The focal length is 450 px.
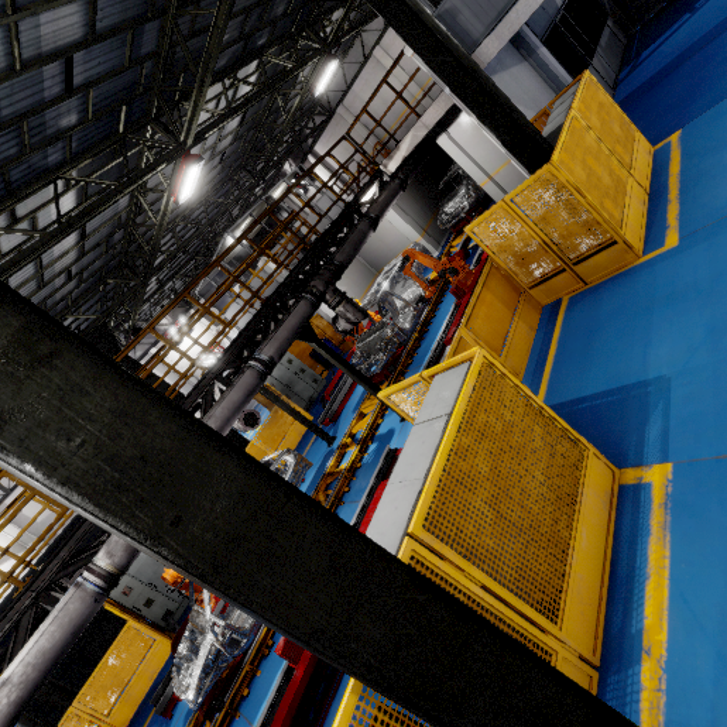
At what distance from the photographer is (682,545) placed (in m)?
4.09

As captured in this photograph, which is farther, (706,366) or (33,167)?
(33,167)

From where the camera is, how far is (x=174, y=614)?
48.9ft

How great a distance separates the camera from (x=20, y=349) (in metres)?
1.52

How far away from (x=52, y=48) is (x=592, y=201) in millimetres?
8871

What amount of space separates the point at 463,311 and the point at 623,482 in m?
6.03

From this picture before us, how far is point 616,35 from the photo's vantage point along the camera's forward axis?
53.0ft

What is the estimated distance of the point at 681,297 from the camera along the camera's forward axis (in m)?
5.96

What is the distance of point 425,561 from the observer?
11.6 ft

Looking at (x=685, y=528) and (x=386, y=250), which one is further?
(x=386, y=250)

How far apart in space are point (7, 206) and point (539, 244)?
32.9ft

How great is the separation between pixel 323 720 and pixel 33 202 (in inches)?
431

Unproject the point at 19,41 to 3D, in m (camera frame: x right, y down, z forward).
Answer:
(-4.89, -4.59, 6.29)

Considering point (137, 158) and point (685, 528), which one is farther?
point (137, 158)

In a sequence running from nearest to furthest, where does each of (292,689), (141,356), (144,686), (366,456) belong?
(292,689), (366,456), (144,686), (141,356)

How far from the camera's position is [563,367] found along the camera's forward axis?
708 centimetres

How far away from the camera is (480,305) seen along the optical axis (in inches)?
311

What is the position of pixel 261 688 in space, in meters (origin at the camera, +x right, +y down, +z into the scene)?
(-1.75, 5.65, 8.37)

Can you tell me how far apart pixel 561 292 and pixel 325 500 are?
7.04m

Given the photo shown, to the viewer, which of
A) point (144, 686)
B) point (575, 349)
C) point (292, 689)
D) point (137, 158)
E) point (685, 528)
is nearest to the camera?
point (685, 528)

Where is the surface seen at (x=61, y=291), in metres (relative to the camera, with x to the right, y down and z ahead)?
(-9.44, -2.31, 14.36)

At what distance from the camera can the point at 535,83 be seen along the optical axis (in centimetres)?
1205

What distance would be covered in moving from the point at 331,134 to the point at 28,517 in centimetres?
2728
